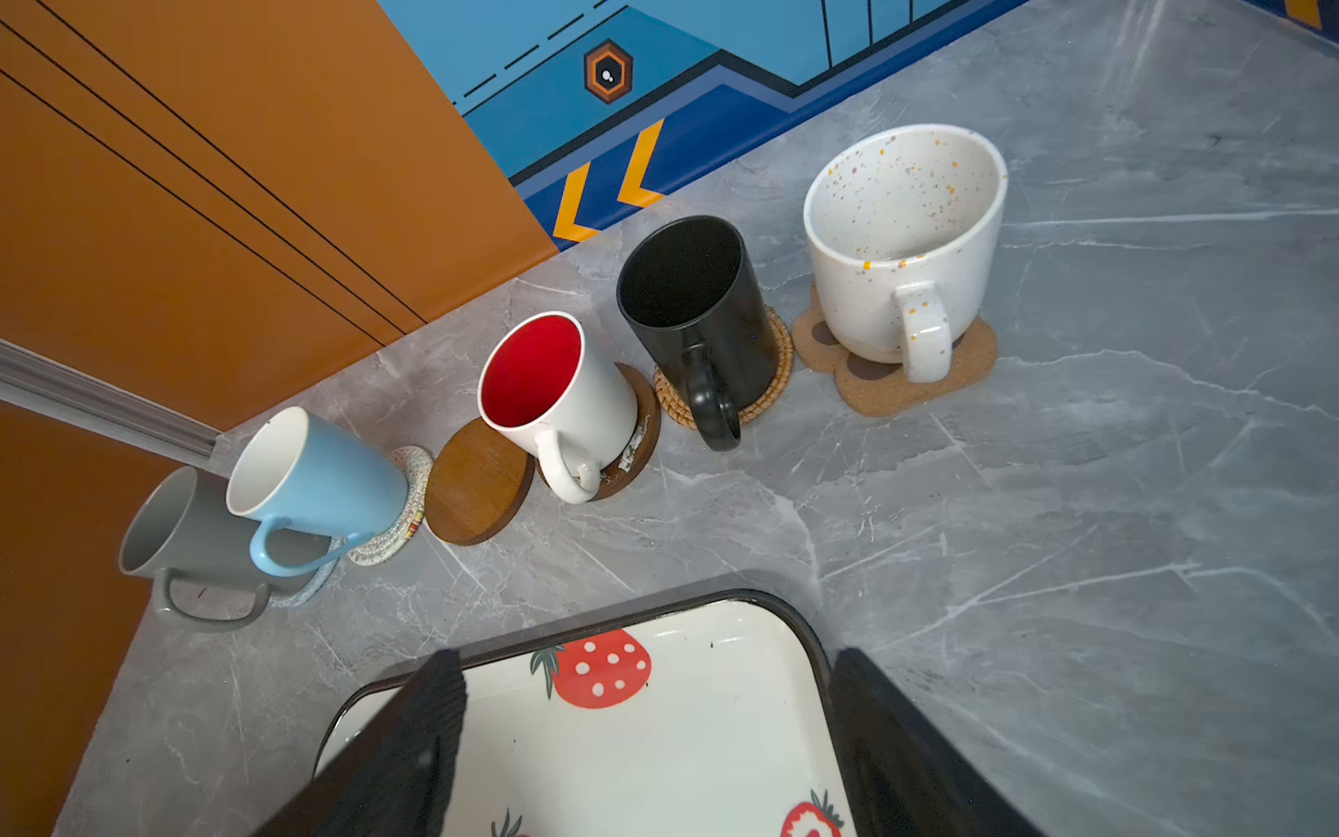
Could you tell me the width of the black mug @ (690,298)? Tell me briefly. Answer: 7.1 centimetres wide.
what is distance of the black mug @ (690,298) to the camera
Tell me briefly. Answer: Roughly 32.6 centimetres.
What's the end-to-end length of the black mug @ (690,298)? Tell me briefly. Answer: Best guess, 12.2 centimetres.
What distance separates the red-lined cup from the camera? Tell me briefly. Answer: 34.4 centimetres.
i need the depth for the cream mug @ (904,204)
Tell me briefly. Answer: 28.1 centimetres, roughly.
